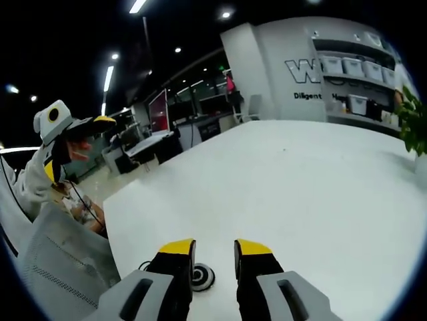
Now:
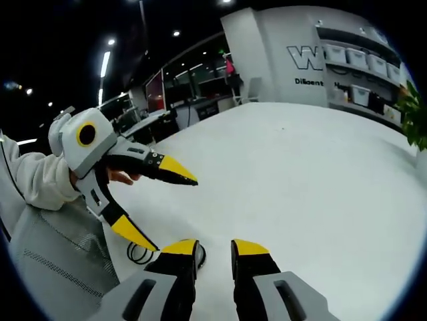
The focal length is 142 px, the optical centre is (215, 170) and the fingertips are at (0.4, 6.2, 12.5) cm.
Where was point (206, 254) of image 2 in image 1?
[214, 274]
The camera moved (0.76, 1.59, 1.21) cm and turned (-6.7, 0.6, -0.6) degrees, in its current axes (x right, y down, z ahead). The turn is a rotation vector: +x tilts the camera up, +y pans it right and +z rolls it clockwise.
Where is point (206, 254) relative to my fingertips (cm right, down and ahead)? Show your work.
In image 1: (214, 274)
Lens distortion: too large to triangulate
Estimated depth ~ 16.0 cm
Right of the camera ~ -1.1 cm
Down from the camera ~ 10.7 cm
Offset = (right, down, depth) - fingertips = (-1.1, 10.7, 16.0) - (0.4, 6.2, 12.5) = (-1.5, 4.5, 3.5) cm
If I closed now, would that point be between the fingertips? no
